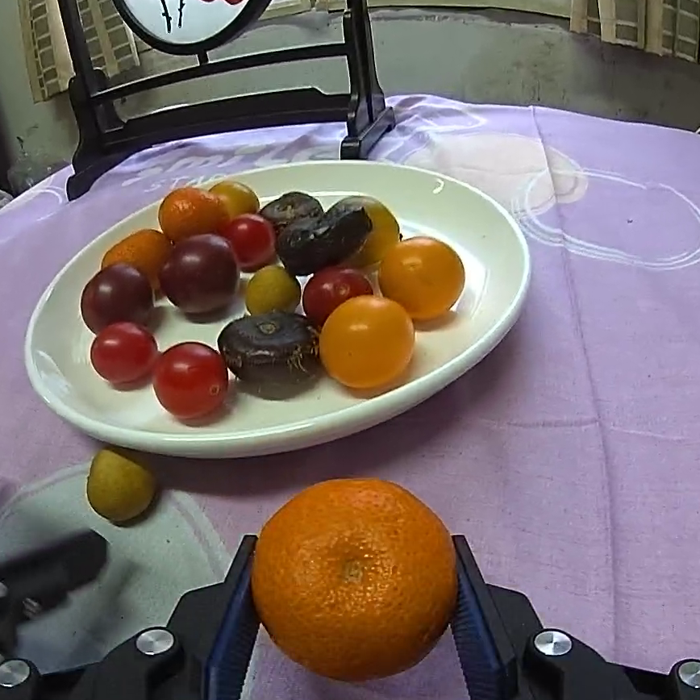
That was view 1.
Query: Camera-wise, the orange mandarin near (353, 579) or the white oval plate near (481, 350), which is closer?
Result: orange mandarin
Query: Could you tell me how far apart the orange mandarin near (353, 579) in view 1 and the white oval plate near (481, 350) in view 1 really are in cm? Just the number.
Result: 10.3
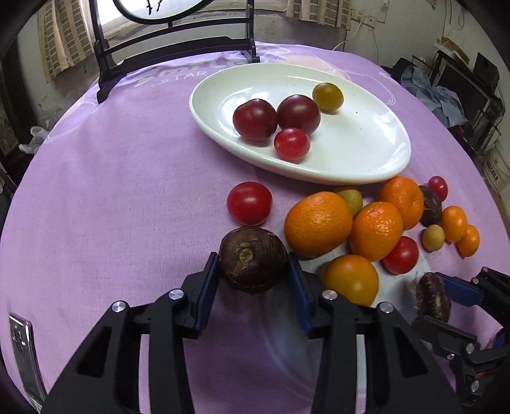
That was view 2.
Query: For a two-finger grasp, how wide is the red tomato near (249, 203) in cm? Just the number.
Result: 3.0
